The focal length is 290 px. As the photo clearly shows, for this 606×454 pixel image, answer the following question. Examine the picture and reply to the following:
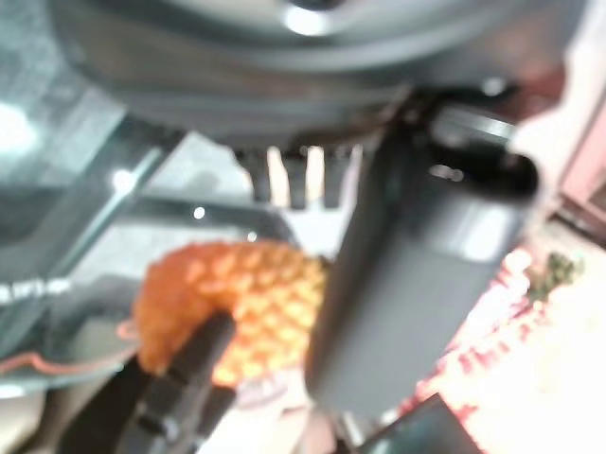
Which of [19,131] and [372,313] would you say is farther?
[19,131]

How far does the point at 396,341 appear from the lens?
0.216ft

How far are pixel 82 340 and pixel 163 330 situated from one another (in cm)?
41.2

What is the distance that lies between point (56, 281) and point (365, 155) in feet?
1.417

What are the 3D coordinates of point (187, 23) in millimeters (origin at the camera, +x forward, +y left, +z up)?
(39, 18, 29)

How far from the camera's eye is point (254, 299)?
18.7 cm

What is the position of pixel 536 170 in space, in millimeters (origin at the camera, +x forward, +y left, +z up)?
(54, -41, 13)

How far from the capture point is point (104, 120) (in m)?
0.264

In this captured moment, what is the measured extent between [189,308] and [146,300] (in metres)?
0.029

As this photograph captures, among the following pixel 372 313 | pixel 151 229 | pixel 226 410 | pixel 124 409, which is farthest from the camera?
pixel 151 229

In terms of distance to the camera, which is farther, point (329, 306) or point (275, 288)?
point (275, 288)

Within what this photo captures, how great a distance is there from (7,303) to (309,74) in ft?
1.572

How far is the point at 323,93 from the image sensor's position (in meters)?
0.049

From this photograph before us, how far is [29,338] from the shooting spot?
1.280 feet

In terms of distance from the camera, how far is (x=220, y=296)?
0.592 feet

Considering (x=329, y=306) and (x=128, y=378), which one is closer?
(x=329, y=306)

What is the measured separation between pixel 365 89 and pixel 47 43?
291 millimetres

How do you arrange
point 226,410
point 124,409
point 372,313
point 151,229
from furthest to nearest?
point 151,229
point 226,410
point 124,409
point 372,313

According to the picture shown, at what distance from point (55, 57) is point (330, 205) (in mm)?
244

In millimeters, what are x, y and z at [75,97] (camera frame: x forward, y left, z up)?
(241, 206, 120)

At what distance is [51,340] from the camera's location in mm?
414

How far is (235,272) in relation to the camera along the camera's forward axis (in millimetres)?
187

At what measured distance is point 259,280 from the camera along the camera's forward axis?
191 mm
